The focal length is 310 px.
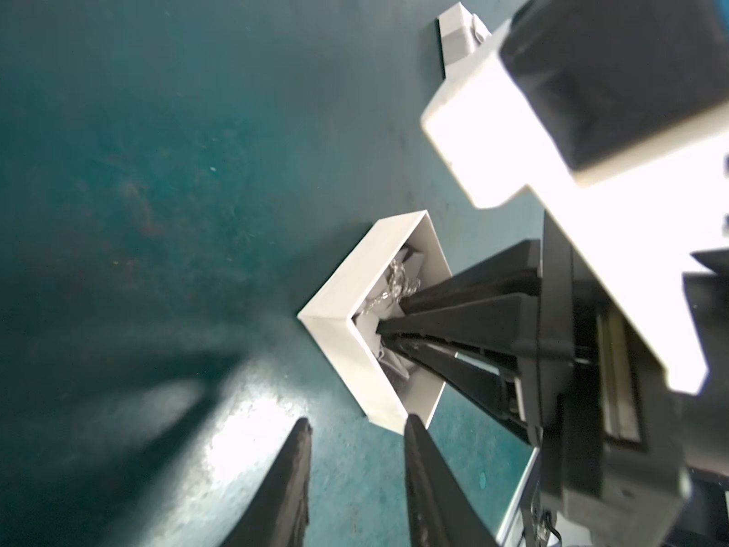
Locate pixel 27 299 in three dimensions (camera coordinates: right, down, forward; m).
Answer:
(-0.083, 0.006, 0.073)

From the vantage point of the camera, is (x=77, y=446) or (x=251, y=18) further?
(x=251, y=18)

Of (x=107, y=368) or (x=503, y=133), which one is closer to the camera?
(x=503, y=133)

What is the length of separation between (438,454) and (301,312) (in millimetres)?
75

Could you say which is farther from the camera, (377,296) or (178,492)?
(377,296)

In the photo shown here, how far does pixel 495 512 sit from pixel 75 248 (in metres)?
0.337

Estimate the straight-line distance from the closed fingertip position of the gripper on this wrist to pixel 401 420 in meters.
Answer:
0.050

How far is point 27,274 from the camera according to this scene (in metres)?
0.073

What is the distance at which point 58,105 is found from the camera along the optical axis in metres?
0.078

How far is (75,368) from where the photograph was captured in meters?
0.079

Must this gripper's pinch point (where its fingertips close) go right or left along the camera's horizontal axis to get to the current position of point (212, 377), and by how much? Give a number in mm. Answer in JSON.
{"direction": "left", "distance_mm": 50}

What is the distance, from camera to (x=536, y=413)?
129 mm

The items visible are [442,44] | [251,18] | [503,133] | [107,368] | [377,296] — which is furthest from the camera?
[442,44]

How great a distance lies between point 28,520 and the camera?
0.239 ft

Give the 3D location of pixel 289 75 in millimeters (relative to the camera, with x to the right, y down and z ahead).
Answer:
(-34, -82, 132)

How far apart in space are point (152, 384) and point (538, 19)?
0.416 ft

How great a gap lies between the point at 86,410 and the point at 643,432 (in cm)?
15.9

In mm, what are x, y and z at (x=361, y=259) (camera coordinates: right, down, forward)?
(-2, -7, 146)

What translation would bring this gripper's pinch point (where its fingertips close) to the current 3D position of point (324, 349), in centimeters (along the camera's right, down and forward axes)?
(-1.6, -1.6, 4.2)

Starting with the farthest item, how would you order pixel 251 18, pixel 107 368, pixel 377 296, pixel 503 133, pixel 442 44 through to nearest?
pixel 442 44 → pixel 377 296 → pixel 251 18 → pixel 107 368 → pixel 503 133

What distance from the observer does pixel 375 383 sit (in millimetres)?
131

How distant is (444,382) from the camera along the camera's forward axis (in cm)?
16.2

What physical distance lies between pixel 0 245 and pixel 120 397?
0.150ft

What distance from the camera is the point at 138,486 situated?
0.089m

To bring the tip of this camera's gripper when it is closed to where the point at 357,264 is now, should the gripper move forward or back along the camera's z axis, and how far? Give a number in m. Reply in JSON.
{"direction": "forward", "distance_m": 0.046}

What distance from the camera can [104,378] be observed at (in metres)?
0.084

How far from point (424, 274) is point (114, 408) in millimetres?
154
